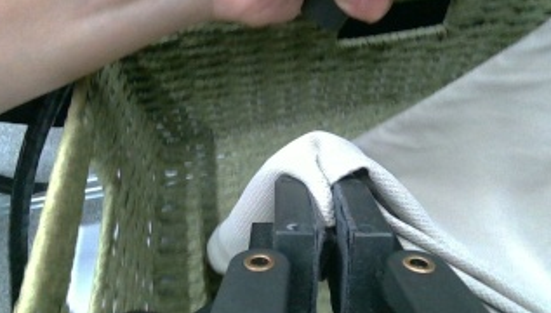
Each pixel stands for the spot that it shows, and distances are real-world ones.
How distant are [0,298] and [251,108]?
101.1cm

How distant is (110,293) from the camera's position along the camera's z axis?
0.177 meters

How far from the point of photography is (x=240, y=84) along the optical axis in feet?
0.912

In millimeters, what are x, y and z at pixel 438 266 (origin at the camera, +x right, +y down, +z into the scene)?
(29, 20, 66)

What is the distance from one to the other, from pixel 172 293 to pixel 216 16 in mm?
167

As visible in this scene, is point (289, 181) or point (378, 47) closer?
point (289, 181)

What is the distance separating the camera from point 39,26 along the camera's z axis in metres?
0.142

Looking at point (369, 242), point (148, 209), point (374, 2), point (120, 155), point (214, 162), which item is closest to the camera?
point (369, 242)

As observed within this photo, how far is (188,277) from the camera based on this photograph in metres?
0.240

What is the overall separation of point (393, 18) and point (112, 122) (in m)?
0.195

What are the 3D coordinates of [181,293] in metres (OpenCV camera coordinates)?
(-0.059, 0.086, 0.234)

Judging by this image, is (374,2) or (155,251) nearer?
(374,2)

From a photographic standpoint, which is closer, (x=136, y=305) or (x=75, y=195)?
(x=75, y=195)

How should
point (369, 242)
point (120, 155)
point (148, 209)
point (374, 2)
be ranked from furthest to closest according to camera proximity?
point (148, 209) → point (120, 155) → point (374, 2) → point (369, 242)

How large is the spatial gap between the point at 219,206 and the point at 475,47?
0.751 feet

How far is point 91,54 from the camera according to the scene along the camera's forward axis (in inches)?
6.07

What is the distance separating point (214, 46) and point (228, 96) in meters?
0.045

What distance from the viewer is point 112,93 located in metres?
0.228

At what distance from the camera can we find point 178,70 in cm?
25.8

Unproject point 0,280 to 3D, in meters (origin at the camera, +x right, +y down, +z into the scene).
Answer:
(-0.716, 0.325, 0.971)

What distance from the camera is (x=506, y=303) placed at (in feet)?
0.261

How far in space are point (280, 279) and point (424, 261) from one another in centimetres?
2.7

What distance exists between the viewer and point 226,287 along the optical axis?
61 mm
